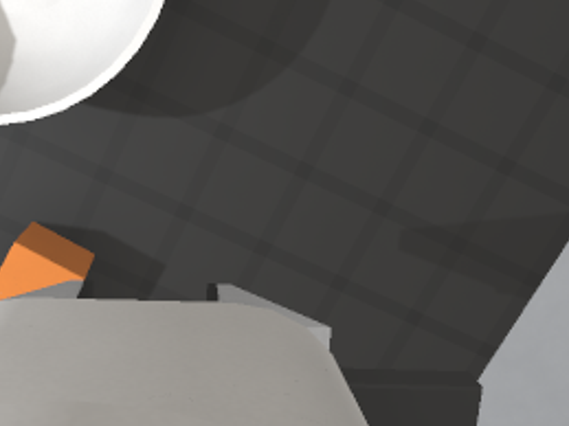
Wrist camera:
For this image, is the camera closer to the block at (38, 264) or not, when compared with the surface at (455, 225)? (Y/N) Y
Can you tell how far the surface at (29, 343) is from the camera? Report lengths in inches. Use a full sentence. The estimated depth of the surface at (29, 343) from the camera is 2.8 in.
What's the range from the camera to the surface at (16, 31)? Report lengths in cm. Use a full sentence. The distance from the camera to the surface at (16, 31) is 21.5 cm.
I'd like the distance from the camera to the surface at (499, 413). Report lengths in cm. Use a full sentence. The surface at (499, 413) appears at a camera distance of 142.5 cm.
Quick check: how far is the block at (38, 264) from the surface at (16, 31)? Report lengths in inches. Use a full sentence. The surface at (16, 31) lies at a distance from the block at (38, 264) of about 3.5 in.
